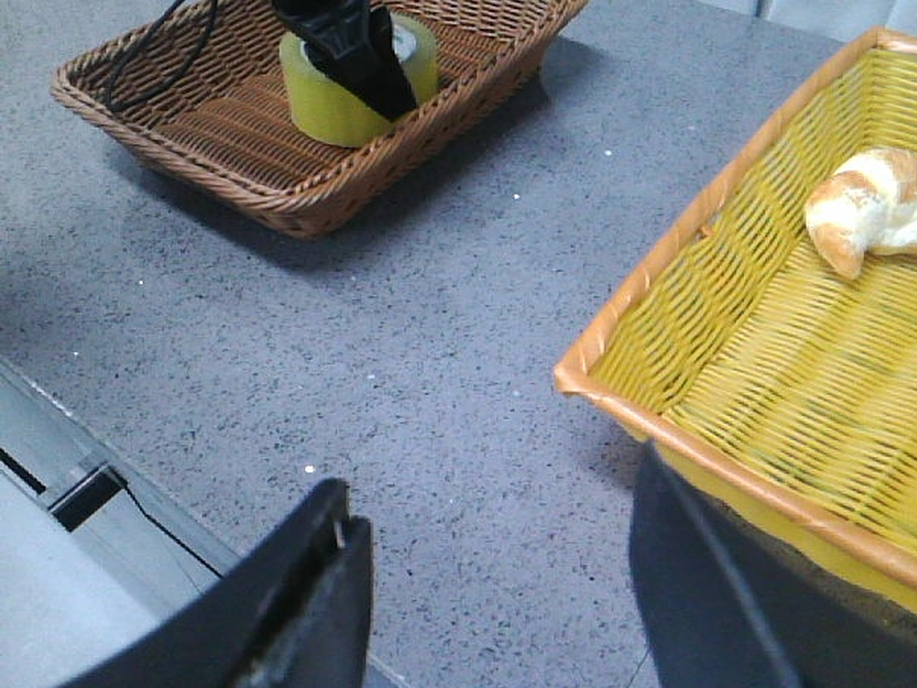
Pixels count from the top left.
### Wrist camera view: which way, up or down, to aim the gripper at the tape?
Move the hand up.

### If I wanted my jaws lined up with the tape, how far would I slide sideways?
About 11.0 centimeters to the left, I think.

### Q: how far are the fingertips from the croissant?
Estimated at 39.1 centimeters.

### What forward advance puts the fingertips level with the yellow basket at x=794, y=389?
I'd say 25.1 centimeters.

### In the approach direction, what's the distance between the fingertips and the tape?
42.8 centimeters forward.

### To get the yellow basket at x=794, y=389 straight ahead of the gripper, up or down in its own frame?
Move down.

